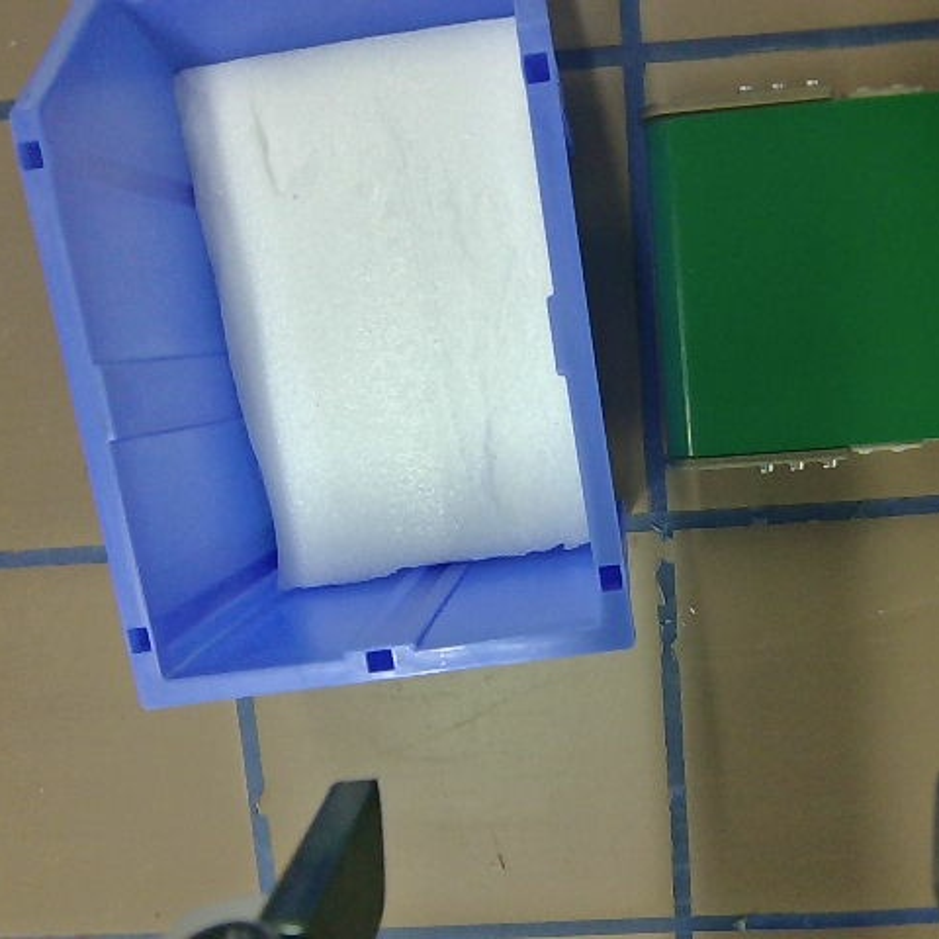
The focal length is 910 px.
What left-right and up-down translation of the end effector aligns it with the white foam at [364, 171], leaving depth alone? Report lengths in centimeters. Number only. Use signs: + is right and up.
[-11.8, 17.0]

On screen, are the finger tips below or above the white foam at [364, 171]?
below

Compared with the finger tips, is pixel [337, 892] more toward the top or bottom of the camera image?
bottom

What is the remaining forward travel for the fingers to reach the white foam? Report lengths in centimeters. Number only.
29.5

